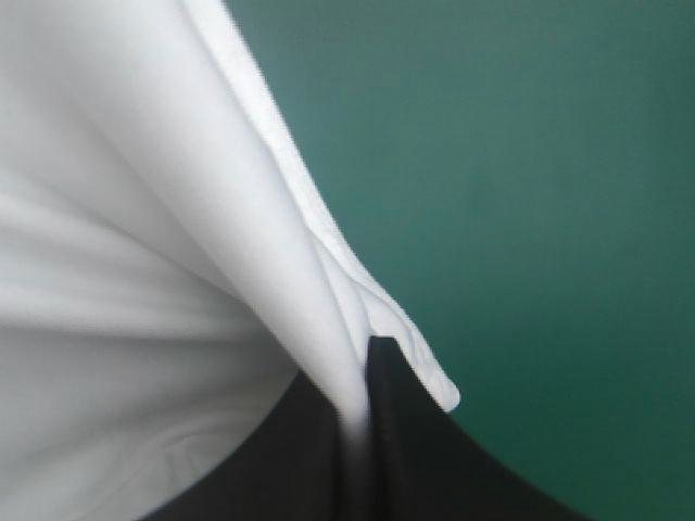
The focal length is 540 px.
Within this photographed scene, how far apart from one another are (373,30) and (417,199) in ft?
0.18

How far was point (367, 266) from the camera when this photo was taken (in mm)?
176

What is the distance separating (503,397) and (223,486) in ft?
0.52

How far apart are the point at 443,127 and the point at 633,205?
0.282 ft

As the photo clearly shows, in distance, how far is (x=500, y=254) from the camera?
0.629 ft

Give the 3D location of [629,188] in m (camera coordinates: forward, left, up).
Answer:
(0.203, -0.106, 0.018)

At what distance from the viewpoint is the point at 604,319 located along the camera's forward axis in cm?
20.9

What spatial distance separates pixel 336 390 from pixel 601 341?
155mm

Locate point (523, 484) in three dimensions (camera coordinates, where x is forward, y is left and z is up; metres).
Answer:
(0.067, -0.022, -0.031)

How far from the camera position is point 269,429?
8.2 centimetres

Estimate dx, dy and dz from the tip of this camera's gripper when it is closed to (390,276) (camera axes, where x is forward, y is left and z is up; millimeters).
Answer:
(57, -13, 18)

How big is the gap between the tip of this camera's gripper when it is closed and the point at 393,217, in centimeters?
6.8

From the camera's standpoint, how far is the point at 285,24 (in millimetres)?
155

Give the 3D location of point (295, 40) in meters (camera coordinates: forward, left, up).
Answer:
(0.156, 0.015, 0.056)

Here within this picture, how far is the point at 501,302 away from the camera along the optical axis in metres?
0.20

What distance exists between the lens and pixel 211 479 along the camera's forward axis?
0.07m

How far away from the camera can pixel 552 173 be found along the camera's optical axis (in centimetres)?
19.2

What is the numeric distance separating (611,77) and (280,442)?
0.17 m

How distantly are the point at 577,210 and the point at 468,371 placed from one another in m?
0.07

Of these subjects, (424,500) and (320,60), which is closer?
(424,500)

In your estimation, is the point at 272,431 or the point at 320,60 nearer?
the point at 272,431

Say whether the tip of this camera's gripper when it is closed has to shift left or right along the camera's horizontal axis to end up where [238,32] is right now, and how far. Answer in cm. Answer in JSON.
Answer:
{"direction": "left", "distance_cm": 3.1}

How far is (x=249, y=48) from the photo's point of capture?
0.504ft

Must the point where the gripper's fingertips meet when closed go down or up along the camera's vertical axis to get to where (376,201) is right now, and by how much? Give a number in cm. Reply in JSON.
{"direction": "up", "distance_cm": 4.3}

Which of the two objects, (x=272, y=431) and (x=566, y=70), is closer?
(x=272, y=431)
